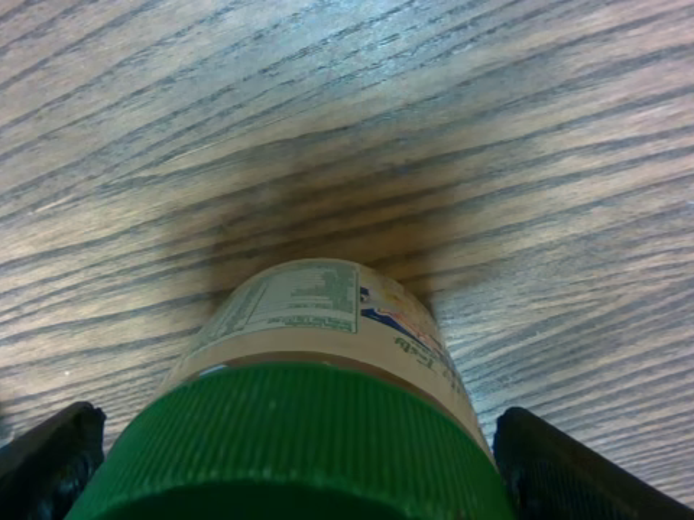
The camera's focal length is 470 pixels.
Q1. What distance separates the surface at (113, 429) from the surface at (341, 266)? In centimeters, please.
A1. around 9.1 cm

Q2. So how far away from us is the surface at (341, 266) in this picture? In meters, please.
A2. around 0.119 m

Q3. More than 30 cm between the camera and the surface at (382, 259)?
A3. no

